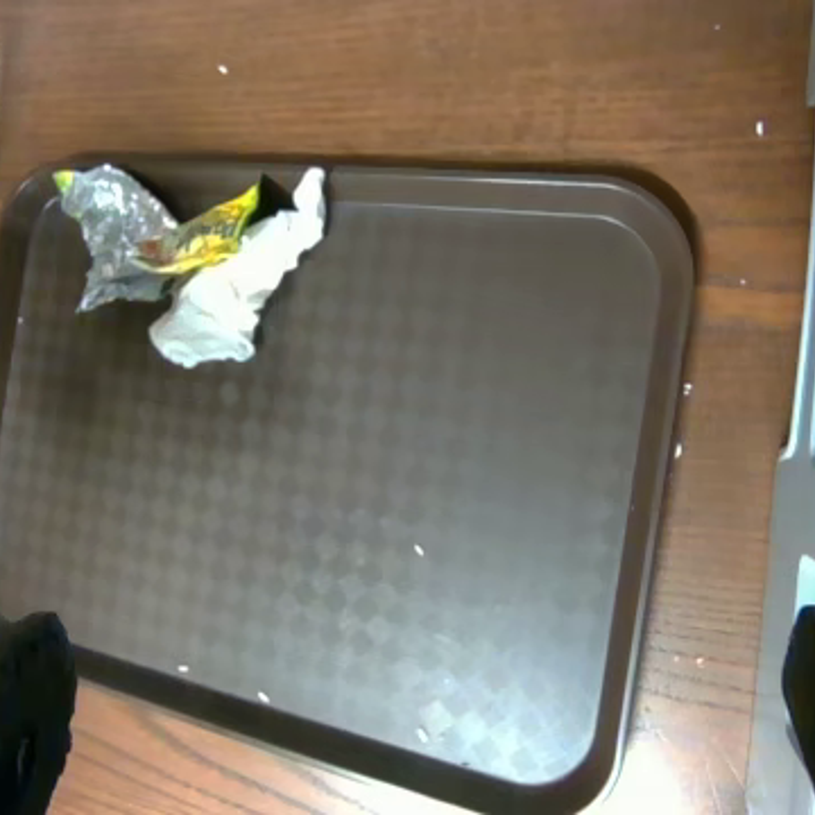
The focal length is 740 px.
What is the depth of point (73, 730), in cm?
43.6
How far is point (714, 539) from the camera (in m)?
0.323
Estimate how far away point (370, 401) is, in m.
0.381
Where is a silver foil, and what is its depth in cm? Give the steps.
Pixel: (109, 202)
Opposite edges: (112, 166), (132, 298)
Apparent size = sqrt((132 - 112)**2 + (298 - 166)**2) = 134 px
Physical size ~ 7.7 cm
Depth = focal length * physical size / apparent size = 740 * 7.7 / 134 = 42.5 cm
